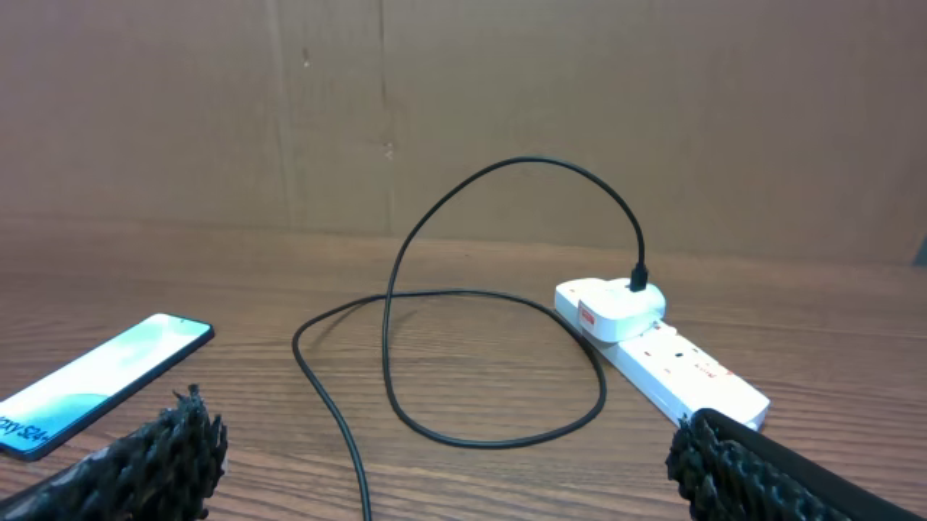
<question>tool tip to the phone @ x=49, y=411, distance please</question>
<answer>0.389 m</answer>
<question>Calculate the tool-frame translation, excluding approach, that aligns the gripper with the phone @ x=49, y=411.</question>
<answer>left by 0.297 m, down by 0.169 m</answer>
